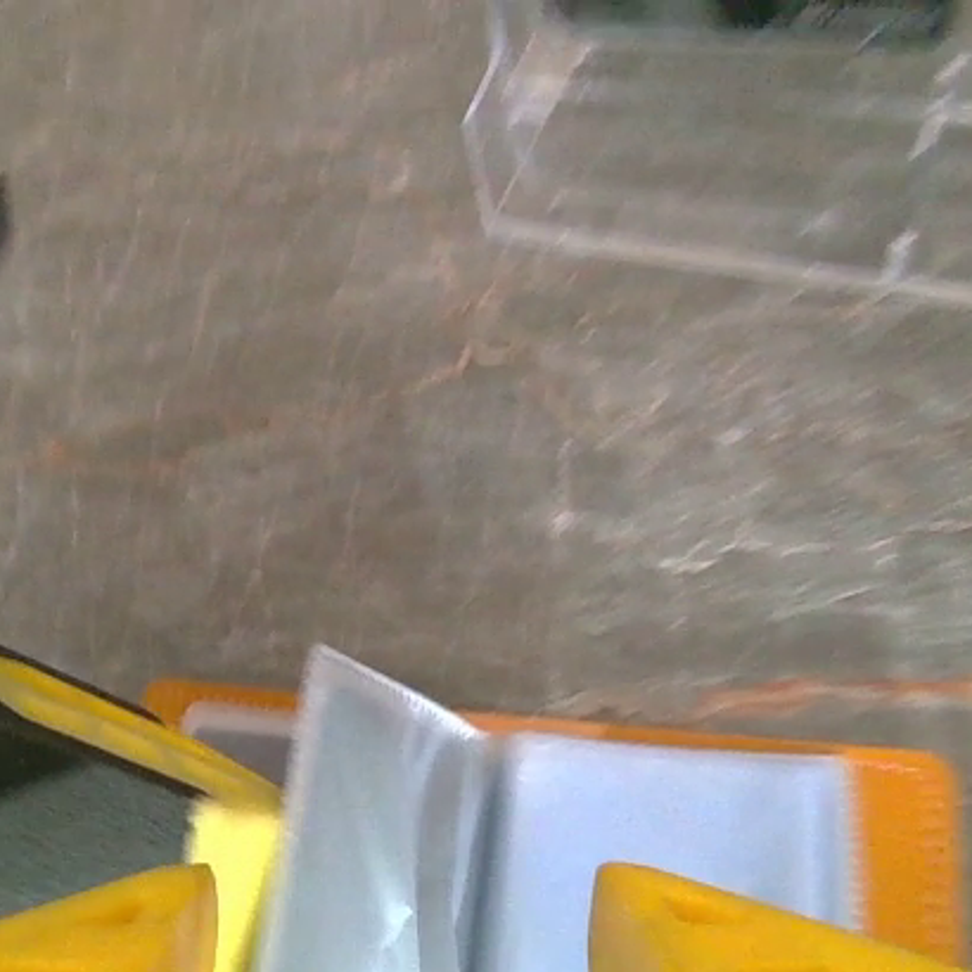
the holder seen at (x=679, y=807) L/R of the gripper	right
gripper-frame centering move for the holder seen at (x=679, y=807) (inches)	right by 1.9, down by 1.5
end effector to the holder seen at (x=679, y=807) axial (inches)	2.3
